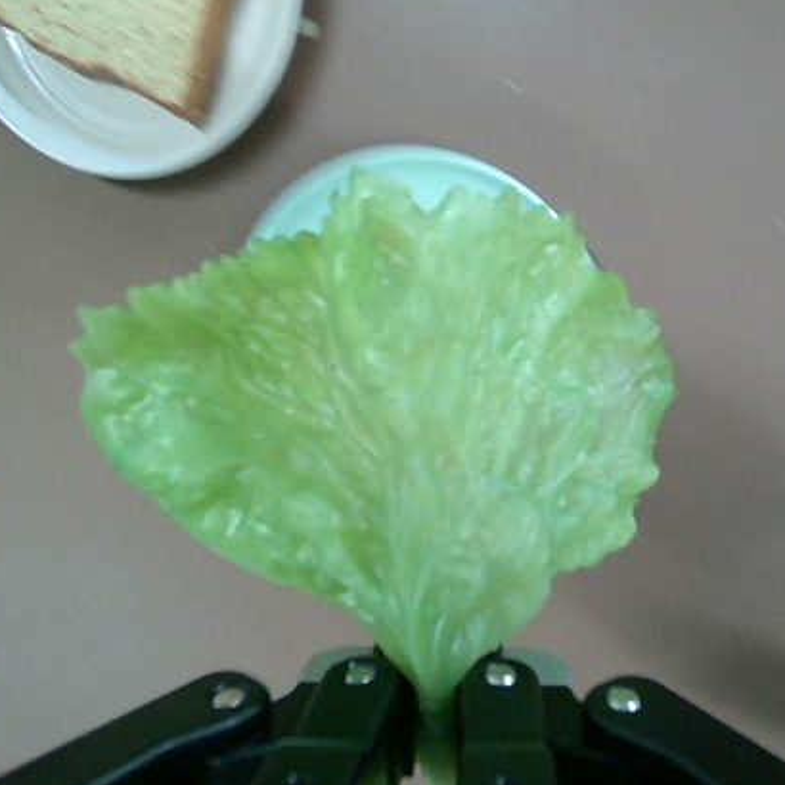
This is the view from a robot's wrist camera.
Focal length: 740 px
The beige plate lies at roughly 15.1 inches from the camera.
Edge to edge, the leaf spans 3.3 inches.
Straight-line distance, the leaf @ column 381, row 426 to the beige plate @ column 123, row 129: 13.4 inches.
